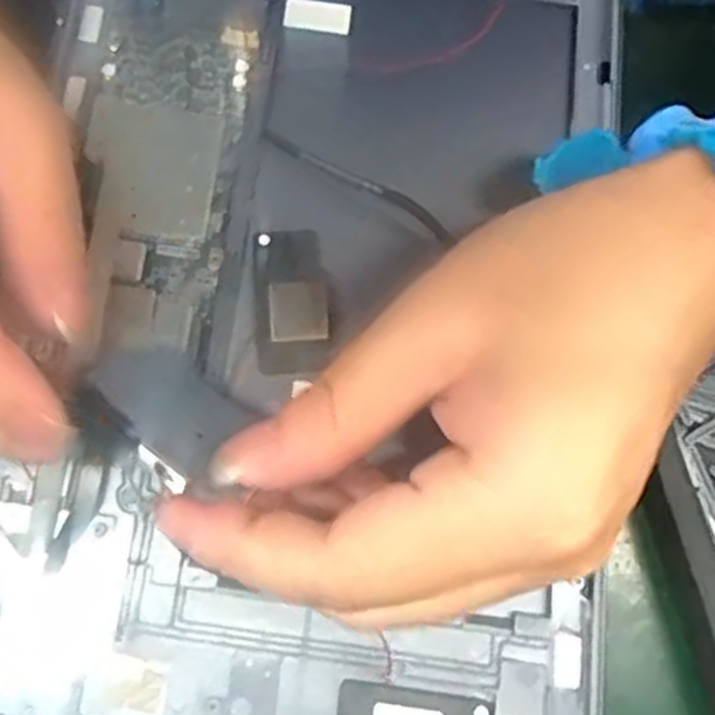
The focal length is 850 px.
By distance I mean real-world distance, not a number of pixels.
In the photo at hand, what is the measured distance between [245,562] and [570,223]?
95 mm

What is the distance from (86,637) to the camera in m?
0.216

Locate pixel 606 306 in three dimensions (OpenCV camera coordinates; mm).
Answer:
(48, -11, 172)

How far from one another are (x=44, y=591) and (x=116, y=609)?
0.061 ft

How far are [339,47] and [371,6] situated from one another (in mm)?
16

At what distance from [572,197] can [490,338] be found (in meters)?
0.042

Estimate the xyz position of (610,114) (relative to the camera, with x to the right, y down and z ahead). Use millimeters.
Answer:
(74, -73, 251)

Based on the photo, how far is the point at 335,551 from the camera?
0.161 metres

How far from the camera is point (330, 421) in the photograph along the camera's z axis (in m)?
0.181

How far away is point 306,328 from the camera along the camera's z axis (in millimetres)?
233

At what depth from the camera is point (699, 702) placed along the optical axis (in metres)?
0.304

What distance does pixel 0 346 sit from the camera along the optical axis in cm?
16.2

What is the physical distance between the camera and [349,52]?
0.839ft

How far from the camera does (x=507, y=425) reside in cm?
15.9

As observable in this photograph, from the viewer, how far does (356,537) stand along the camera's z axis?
0.161 meters

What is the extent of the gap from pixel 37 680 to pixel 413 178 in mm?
172

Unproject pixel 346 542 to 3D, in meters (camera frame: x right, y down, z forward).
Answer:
(-0.003, 0.033, 0.161)
